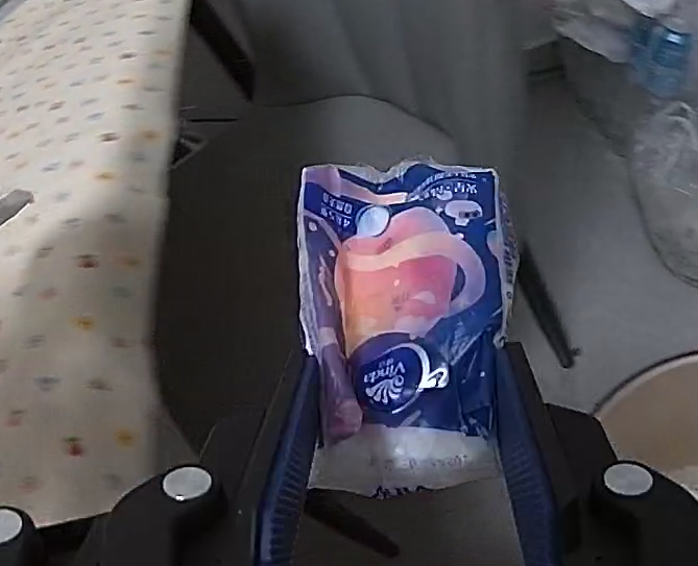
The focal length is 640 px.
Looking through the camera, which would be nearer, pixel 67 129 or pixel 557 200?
pixel 67 129

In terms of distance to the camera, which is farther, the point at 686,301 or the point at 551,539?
the point at 686,301

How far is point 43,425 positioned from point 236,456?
0.546 ft

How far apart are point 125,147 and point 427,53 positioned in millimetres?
380

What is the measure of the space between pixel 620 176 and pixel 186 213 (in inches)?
30.18

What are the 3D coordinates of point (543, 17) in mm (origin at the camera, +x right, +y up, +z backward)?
(389, 531, -1169)

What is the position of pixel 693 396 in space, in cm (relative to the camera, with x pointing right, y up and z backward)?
(28.6, -10.4, -48.0)

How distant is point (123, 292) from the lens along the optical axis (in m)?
0.277

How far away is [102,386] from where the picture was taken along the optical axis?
0.803 feet

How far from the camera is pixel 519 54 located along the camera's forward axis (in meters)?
0.422

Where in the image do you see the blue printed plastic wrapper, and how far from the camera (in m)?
[406,308], 0.130 m

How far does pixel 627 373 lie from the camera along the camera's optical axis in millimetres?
882

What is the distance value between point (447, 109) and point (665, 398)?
1.151 ft

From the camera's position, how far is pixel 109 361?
0.253 metres

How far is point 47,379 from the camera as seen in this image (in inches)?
9.15

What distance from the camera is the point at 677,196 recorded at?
81.5cm

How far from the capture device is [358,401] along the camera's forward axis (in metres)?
0.122

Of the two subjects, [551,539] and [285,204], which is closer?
[551,539]
